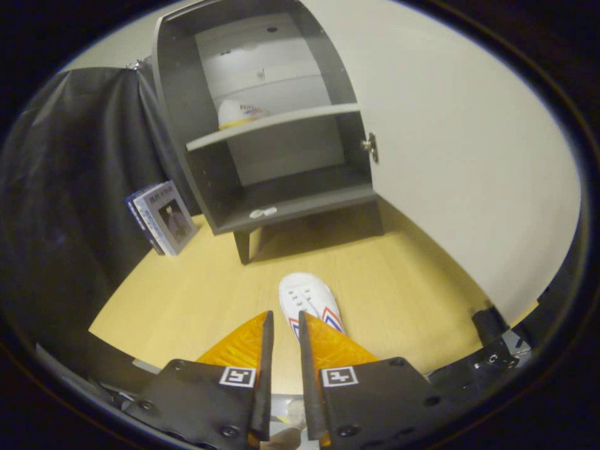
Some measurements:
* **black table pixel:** no black table in this image
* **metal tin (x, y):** no metal tin in view
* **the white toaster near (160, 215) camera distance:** white toaster not found
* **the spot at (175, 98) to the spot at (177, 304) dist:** 0.511 meters
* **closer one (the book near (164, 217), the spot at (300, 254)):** the spot at (300, 254)
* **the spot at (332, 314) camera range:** 0.265 meters
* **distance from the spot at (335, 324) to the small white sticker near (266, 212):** 0.273 meters
